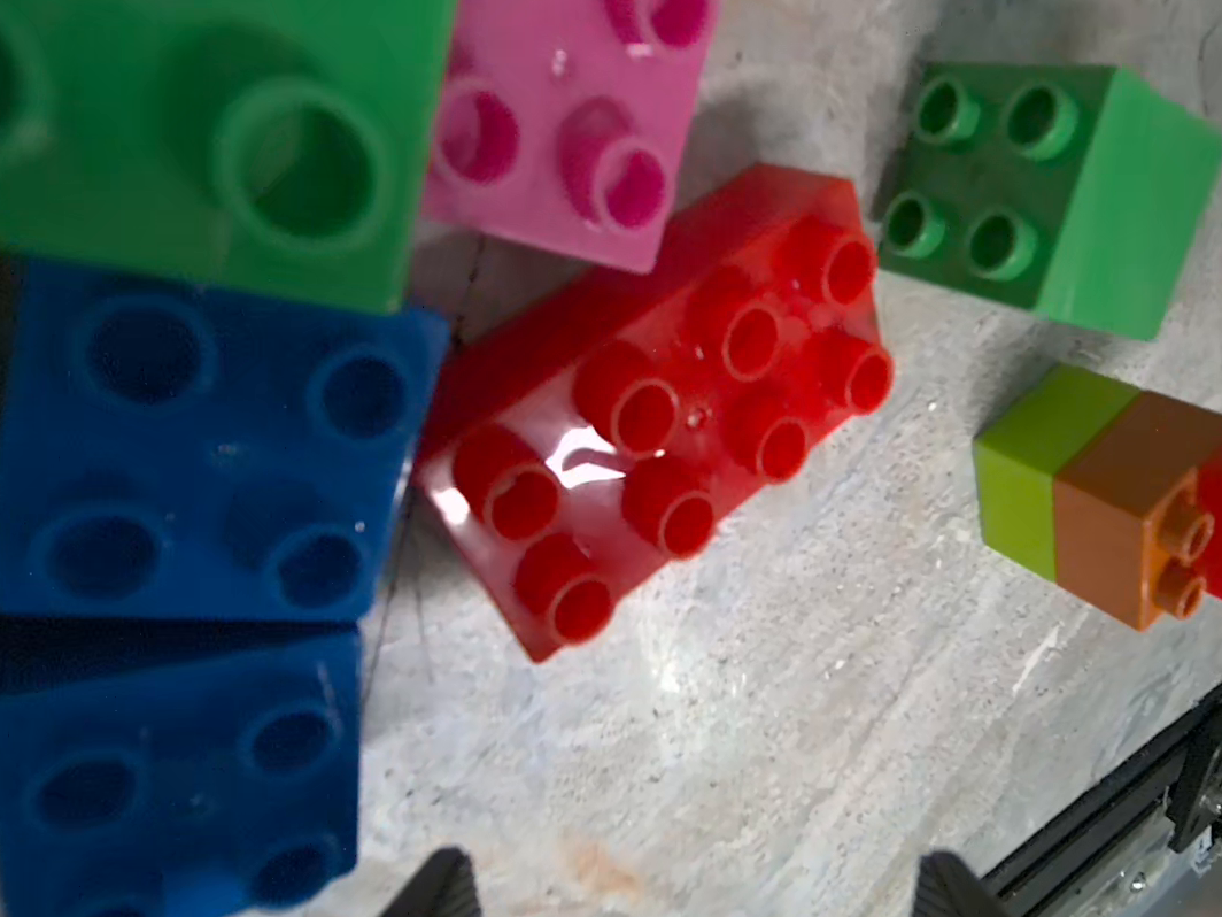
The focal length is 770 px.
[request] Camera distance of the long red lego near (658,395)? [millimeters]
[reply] 92 millimeters or so.
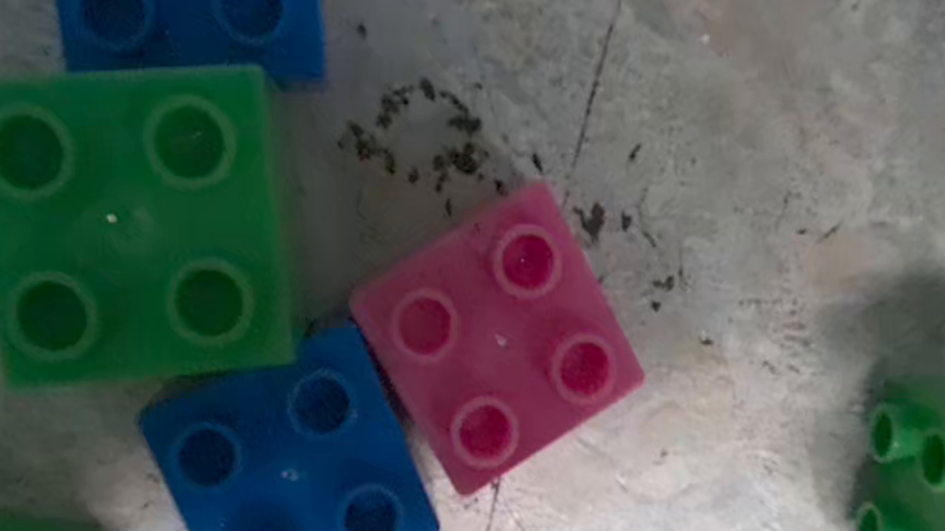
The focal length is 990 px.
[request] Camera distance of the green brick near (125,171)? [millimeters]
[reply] 109 millimeters or so.
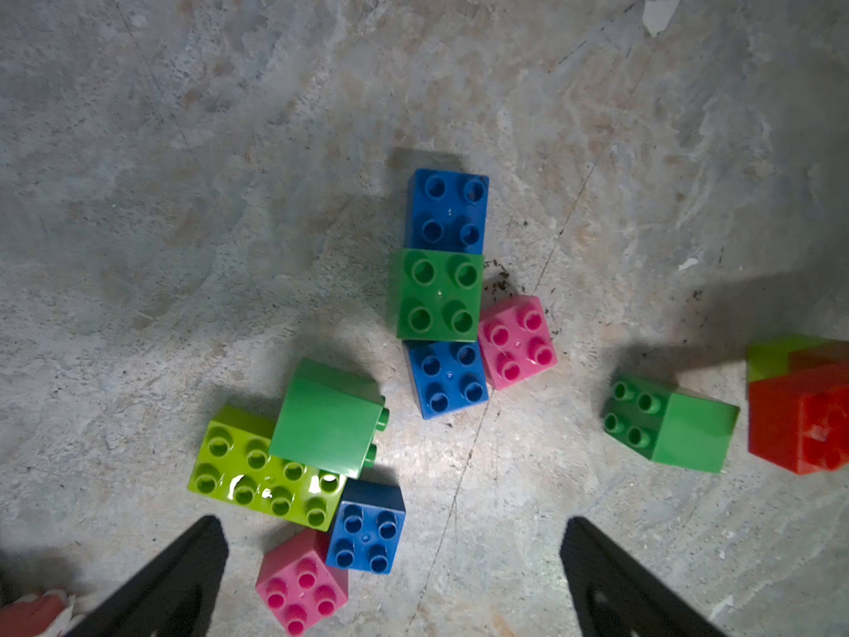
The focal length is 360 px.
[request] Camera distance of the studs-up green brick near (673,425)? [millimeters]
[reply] 166 millimeters or so.
